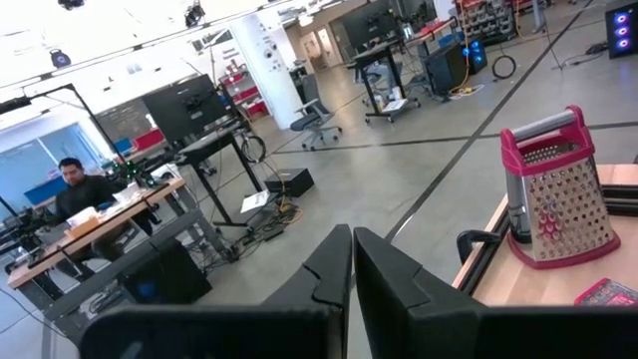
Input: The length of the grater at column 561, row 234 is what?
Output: 244 mm
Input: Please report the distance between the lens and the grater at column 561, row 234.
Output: 518 mm
